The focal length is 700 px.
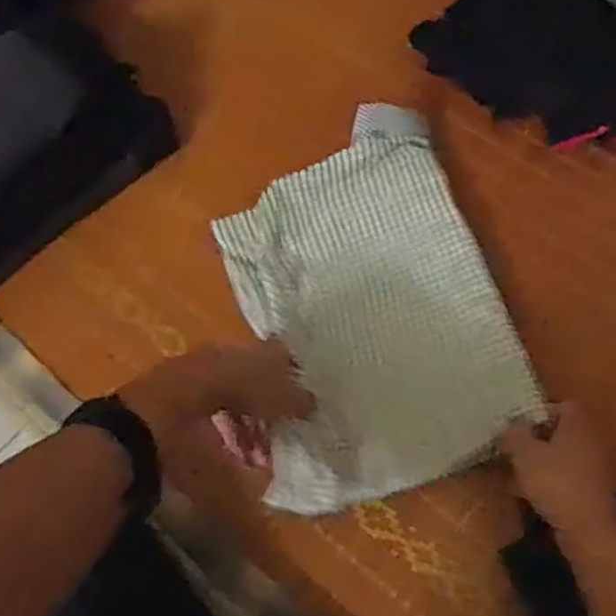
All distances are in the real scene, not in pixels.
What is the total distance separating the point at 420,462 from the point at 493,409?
0.266ft

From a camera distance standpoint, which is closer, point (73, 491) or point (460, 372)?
point (73, 491)

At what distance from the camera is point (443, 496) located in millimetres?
618

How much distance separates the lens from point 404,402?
2.130 feet

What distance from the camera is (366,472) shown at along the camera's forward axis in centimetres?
61.6

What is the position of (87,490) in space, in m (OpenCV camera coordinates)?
(-0.125, 0.104, 0.413)

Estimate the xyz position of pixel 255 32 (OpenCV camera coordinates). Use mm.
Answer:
(-70, -375, 970)

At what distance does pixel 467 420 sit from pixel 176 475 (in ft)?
0.85

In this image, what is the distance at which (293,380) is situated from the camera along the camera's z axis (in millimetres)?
641

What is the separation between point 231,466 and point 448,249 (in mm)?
290

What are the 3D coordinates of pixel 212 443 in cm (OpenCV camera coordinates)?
(-8.2, 11.9, 62.6)

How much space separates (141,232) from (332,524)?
0.38 metres

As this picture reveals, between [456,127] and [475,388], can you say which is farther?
[456,127]

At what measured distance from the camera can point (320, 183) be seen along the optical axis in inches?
28.46

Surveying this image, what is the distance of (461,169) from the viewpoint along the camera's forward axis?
2.439 feet

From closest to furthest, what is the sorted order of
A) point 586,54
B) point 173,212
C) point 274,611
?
point 274,611
point 586,54
point 173,212

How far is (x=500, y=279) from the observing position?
0.72m

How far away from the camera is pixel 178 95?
2.892ft

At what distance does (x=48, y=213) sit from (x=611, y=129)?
0.60 meters

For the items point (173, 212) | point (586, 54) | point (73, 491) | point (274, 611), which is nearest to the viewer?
point (73, 491)

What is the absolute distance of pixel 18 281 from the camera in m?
0.77

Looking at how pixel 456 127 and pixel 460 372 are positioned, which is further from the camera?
pixel 456 127

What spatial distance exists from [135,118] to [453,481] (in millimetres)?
514
